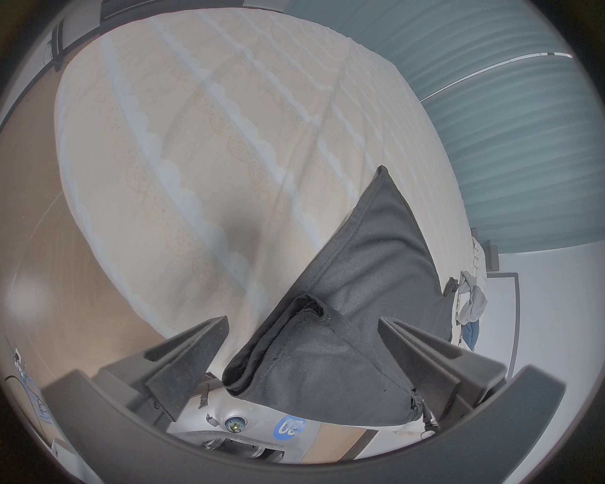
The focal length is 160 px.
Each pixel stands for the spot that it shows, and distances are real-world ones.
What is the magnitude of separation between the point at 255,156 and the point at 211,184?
1.74 inches

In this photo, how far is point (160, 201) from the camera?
0.088 m

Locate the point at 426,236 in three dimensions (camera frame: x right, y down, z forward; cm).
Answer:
(27.3, -1.3, 30.2)

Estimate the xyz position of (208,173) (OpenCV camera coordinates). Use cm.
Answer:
(-6.8, -5.1, 10.5)

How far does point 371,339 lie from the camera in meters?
0.173

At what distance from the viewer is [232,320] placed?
0.107 metres

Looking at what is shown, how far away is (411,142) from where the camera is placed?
1.129 feet

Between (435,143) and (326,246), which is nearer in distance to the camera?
(326,246)

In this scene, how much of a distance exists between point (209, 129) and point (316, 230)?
128 mm

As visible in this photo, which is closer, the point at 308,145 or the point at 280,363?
the point at 280,363

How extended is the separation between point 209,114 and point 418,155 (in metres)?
0.493

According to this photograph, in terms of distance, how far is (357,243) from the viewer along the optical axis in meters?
0.172

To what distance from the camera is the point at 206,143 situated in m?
0.105

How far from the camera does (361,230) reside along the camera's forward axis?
0.582 ft

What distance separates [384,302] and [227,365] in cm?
19.1

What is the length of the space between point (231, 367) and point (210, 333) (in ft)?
0.166

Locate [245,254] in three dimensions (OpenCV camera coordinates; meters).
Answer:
(-0.040, 0.009, 0.116)

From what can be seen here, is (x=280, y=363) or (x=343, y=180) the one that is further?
(x=343, y=180)

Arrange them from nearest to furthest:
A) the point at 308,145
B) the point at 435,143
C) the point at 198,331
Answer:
the point at 198,331, the point at 308,145, the point at 435,143

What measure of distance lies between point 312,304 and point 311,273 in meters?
0.027

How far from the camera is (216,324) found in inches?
3.07

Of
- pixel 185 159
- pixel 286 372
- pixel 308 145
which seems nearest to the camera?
pixel 185 159

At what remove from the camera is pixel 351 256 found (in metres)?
0.167
